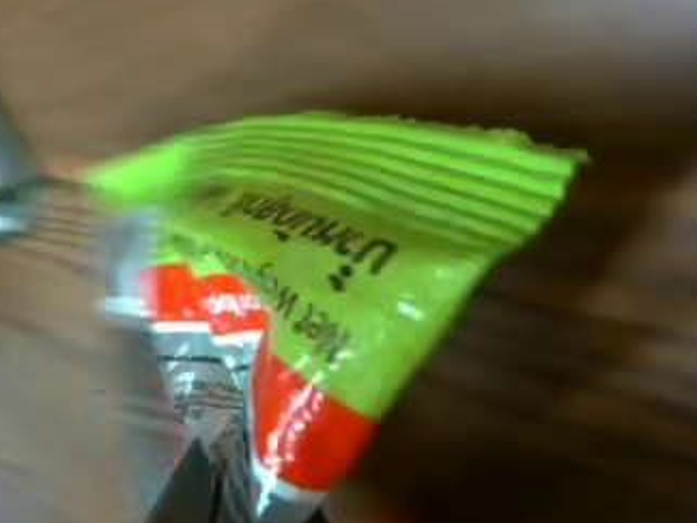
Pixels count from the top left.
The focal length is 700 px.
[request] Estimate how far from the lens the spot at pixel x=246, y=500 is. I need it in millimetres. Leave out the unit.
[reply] 72
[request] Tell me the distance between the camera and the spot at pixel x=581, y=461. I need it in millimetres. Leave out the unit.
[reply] 137
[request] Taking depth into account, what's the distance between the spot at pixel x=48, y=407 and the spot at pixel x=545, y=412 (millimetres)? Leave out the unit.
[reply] 234
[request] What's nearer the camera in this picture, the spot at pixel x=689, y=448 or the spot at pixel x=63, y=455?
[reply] spot at pixel x=689, y=448
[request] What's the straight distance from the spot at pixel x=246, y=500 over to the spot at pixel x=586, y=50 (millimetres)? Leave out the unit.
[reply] 83
